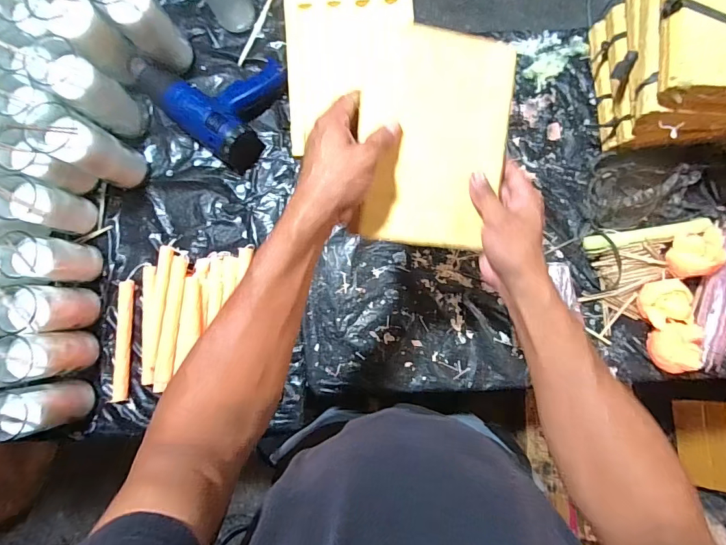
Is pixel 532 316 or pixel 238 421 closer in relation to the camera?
pixel 238 421

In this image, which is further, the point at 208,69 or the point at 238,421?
the point at 208,69

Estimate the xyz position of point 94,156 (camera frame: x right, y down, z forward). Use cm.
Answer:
(-38.9, -16.9, 59.4)

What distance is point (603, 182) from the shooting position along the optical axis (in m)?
0.631

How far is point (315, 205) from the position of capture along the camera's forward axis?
1.129 feet

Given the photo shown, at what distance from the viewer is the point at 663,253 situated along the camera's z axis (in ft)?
2.001

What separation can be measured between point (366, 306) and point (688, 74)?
0.506 meters

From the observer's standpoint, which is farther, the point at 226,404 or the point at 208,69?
the point at 208,69

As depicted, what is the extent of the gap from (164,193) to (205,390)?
1.579ft

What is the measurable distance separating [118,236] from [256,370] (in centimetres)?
49.2

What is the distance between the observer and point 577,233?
0.642 m

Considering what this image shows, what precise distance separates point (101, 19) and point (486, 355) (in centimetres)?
78.9

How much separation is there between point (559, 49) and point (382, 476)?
0.726 m

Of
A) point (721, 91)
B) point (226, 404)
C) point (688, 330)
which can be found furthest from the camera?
point (688, 330)

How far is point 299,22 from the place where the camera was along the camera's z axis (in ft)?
1.642

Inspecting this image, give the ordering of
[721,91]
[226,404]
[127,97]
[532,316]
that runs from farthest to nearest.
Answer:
[127,97] → [721,91] → [532,316] → [226,404]

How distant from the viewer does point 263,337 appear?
1.158ft

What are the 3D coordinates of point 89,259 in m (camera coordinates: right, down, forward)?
(-0.443, -0.021, 0.665)

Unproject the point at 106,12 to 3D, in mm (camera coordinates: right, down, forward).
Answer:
(-373, -378, 593)

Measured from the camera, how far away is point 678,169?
597mm

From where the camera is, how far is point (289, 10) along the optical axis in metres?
0.500

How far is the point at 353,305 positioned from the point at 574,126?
1.564ft

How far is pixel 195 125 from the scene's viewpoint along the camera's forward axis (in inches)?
25.50
